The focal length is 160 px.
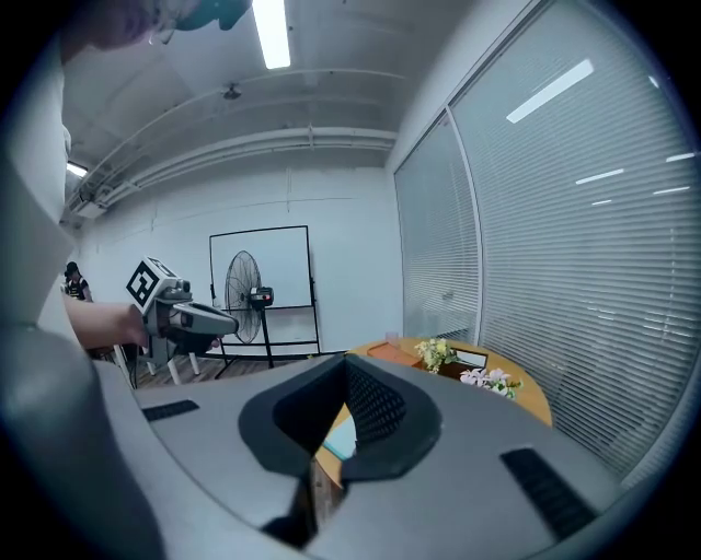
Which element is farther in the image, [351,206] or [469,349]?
[351,206]

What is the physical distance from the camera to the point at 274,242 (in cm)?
182.1

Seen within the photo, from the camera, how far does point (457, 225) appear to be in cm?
105.5

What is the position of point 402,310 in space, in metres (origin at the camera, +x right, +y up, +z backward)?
(0.729, -0.446, -2.159)

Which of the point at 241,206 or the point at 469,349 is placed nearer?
the point at 469,349

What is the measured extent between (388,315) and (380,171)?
82.93 inches

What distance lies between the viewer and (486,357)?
0.582 m

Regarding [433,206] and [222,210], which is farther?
[222,210]

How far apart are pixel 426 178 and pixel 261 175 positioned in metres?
2.224

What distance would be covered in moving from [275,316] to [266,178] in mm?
1973

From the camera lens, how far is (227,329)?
0.216m

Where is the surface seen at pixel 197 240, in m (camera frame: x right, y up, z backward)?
(-2.318, 0.572, -1.997)

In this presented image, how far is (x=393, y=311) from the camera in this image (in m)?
2.229

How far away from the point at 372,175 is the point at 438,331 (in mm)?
2197

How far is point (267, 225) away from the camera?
209.6 cm

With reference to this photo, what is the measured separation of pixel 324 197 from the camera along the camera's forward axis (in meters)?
2.143

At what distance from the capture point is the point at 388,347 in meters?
0.864
